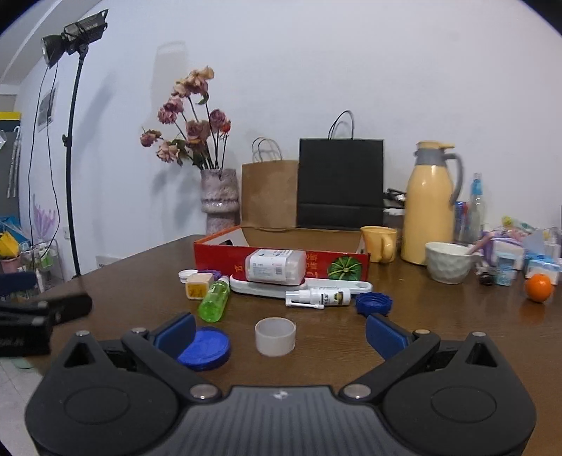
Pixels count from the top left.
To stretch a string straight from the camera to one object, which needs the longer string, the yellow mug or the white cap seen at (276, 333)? the yellow mug
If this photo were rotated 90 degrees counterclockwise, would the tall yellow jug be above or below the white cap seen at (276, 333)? above
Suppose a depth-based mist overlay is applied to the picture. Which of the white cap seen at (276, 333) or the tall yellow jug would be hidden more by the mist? the tall yellow jug
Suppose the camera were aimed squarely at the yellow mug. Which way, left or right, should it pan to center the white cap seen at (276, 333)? left
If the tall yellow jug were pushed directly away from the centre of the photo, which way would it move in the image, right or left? right
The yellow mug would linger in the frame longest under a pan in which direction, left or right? right
